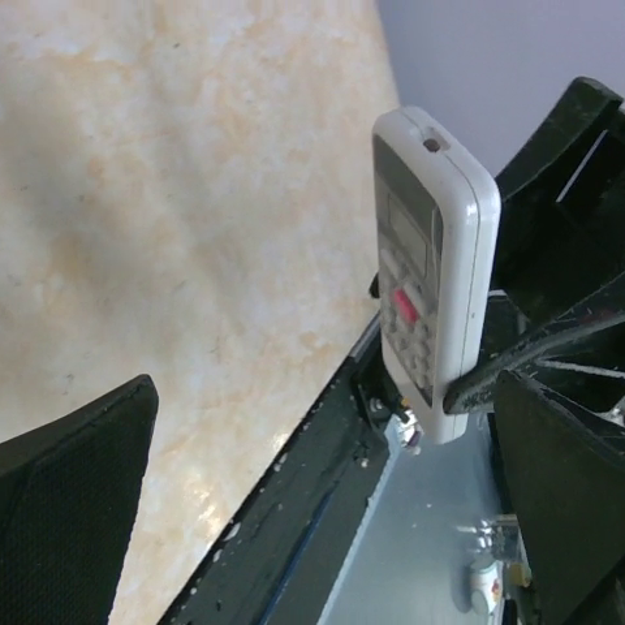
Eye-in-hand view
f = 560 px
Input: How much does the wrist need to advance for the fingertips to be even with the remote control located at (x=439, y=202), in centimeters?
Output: 3.6 centimeters
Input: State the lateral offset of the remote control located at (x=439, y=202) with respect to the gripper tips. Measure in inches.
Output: 1.1 inches to the right
